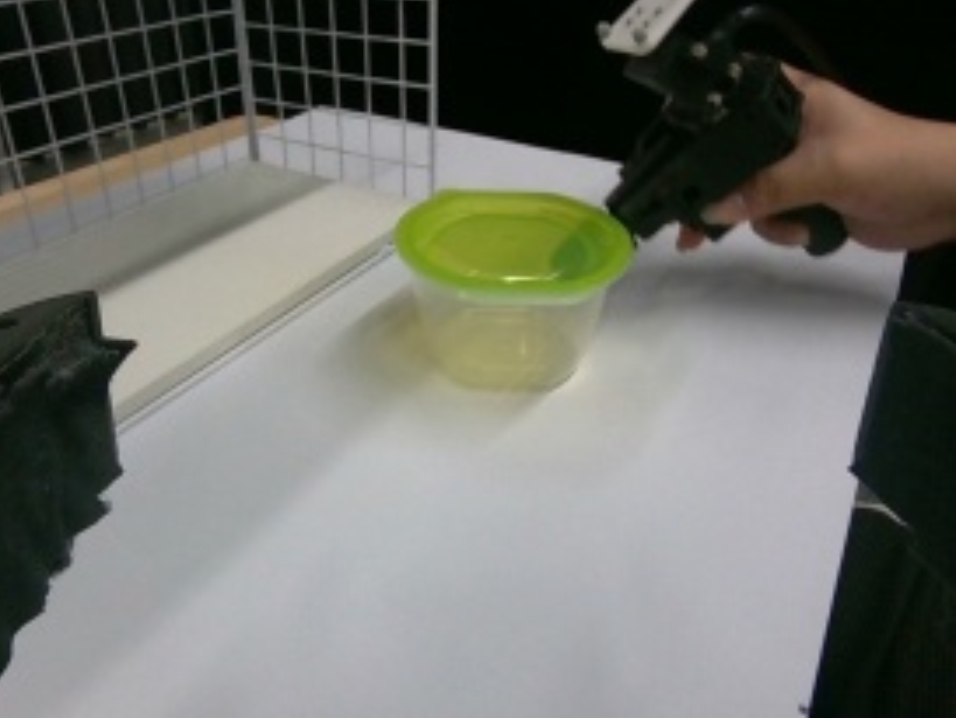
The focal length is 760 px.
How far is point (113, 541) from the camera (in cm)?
26.6
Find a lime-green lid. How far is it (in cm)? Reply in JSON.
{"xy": [516, 250], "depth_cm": 38.0}
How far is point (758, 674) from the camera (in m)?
0.222
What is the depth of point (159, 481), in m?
0.292
